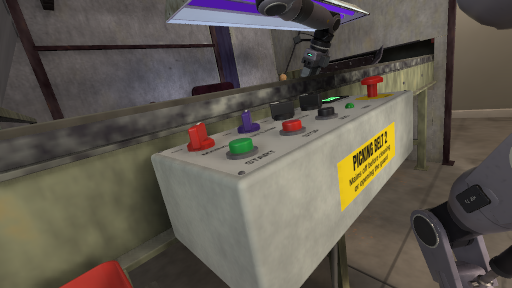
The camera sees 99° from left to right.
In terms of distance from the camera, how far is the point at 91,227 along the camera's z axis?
0.908 feet

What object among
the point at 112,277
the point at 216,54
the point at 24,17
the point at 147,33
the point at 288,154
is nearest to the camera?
the point at 288,154

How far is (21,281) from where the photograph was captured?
0.238m

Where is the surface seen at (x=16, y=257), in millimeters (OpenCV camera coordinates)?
(-257, 122, 234)

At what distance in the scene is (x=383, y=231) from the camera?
1.174m

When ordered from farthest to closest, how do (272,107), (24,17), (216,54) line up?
(216,54) > (24,17) > (272,107)

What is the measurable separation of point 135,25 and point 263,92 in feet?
5.489

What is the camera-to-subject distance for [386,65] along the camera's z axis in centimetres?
99.8

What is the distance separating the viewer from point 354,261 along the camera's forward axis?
3.356 feet

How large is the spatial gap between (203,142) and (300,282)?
0.175m

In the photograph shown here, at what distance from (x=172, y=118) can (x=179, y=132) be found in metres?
0.026

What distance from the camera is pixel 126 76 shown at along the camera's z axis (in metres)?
1.621

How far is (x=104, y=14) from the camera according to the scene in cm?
150.8

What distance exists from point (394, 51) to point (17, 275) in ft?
8.924

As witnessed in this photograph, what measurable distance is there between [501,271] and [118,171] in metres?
0.725

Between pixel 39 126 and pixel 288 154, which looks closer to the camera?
pixel 288 154

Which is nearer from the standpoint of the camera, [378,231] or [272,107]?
[272,107]

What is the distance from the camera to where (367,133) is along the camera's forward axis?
290 millimetres

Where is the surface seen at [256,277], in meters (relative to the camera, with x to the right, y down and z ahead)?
(0.000, 0.104, 0.170)

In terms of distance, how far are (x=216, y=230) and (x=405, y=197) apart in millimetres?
1619

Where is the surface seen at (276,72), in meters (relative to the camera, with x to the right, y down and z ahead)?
(0.255, -0.890, 2.711)

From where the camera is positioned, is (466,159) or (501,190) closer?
(501,190)

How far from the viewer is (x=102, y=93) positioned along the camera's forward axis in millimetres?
1529
